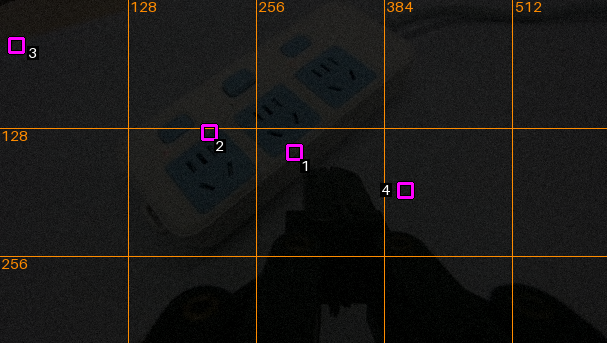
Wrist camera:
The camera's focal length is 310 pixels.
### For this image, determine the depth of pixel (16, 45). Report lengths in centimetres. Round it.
Roughly 24 cm.

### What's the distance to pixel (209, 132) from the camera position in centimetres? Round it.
Roughly 16 cm.

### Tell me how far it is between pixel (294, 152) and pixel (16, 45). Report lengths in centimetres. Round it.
Roughly 25 cm.

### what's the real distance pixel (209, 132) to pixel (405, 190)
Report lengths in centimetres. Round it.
Roughly 11 cm.

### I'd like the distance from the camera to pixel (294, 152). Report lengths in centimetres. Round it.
Roughly 15 cm.

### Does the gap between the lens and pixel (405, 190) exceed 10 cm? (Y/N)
Y.

